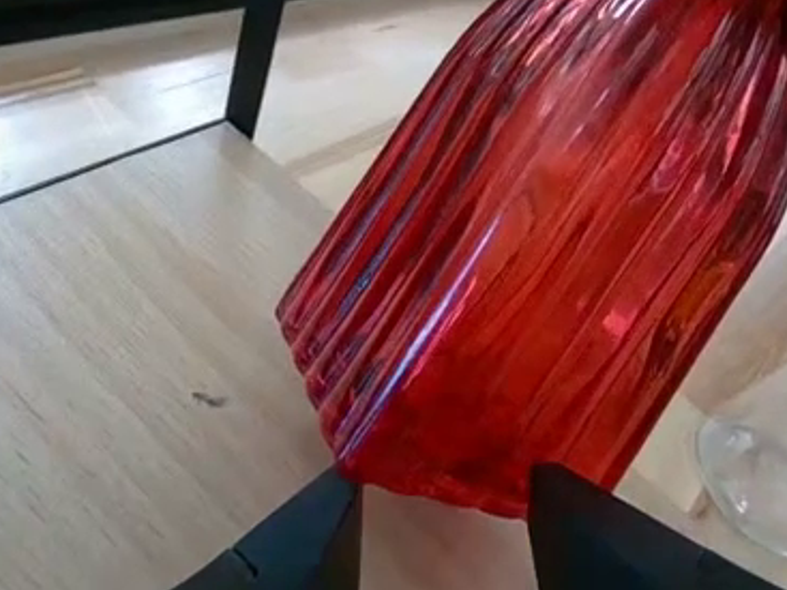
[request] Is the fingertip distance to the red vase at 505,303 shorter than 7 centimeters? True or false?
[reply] True.
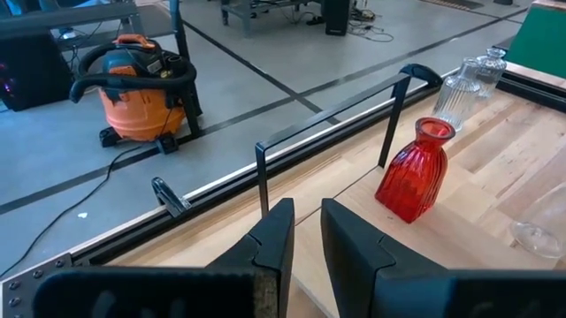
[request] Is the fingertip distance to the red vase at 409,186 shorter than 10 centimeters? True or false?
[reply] False.
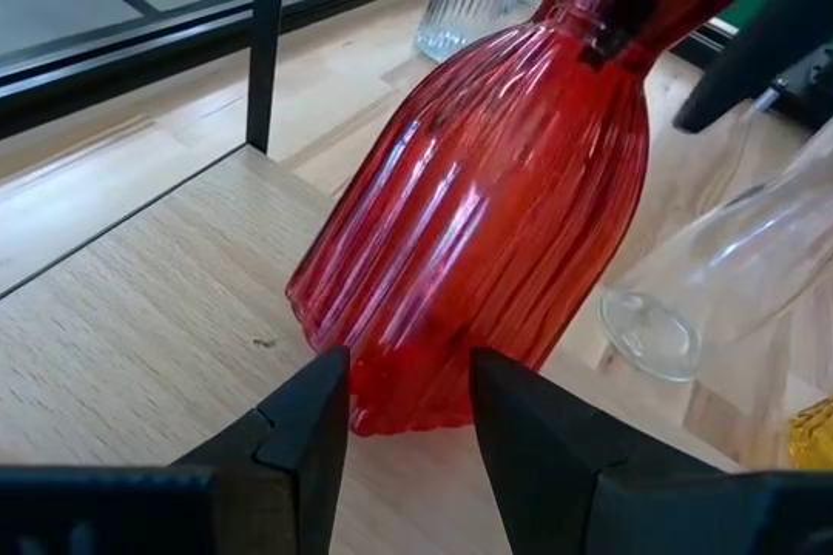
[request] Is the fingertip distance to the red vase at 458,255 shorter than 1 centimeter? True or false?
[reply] False.
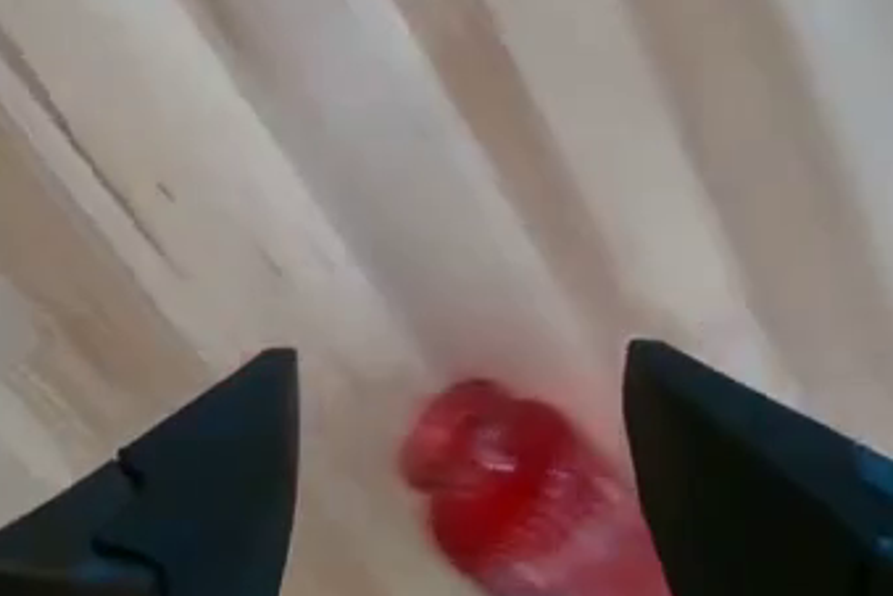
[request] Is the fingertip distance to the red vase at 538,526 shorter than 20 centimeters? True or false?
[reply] True.
